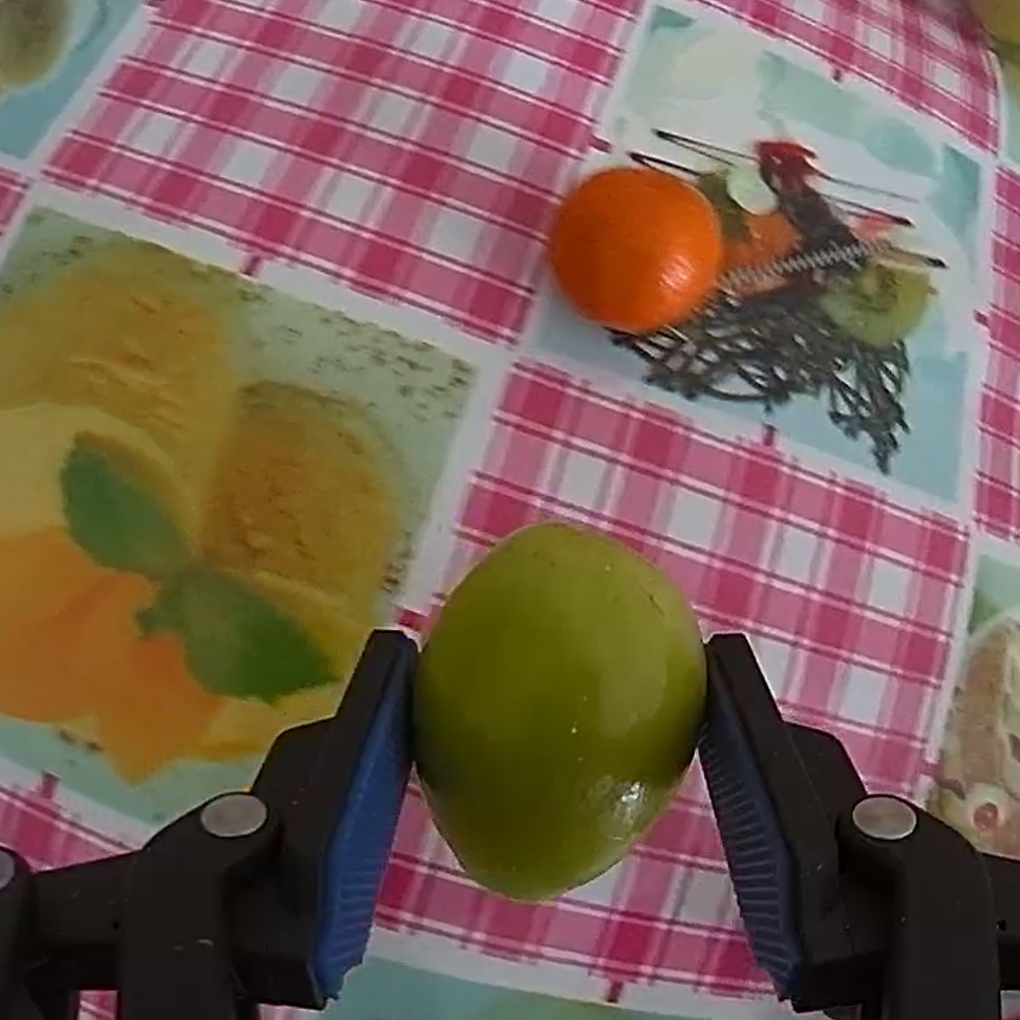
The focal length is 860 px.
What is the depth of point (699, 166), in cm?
21.3
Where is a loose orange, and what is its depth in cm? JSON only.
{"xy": [635, 249], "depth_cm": 16.8}
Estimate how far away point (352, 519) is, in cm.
16.9
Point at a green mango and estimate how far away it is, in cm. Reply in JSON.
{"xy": [558, 710], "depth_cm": 9.7}
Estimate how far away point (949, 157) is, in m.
0.23
